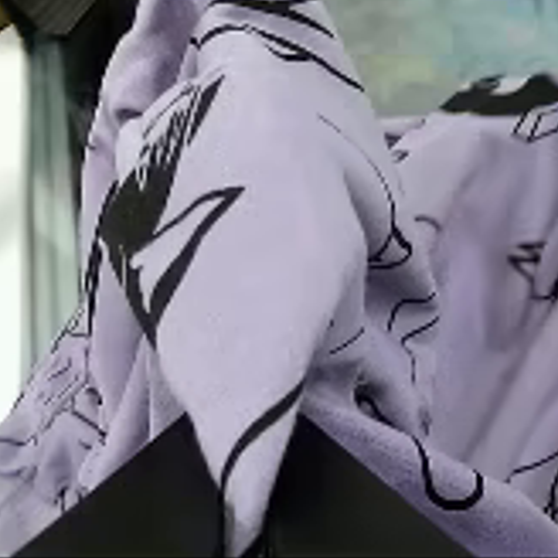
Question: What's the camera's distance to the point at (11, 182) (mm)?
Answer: 713 mm

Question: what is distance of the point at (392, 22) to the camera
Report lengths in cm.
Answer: 59.3 cm

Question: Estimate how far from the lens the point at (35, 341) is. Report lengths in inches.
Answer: 21.7 in

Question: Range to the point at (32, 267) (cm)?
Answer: 62.9 cm

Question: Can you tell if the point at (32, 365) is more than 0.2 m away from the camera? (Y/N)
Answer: Y

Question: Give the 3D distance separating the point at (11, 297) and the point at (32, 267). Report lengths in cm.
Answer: 4.6 cm

